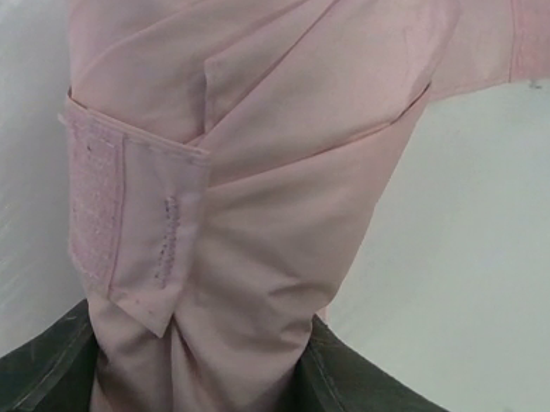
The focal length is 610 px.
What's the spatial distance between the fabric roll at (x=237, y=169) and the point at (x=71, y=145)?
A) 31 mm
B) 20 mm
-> A) 31 mm
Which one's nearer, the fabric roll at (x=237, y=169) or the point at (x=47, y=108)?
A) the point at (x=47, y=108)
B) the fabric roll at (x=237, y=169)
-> B) the fabric roll at (x=237, y=169)
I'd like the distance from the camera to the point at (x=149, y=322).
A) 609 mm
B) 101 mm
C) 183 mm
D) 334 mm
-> B) 101 mm
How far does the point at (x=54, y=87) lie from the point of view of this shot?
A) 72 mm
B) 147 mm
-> B) 147 mm
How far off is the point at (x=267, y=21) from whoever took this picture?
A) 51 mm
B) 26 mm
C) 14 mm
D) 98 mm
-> D) 98 mm
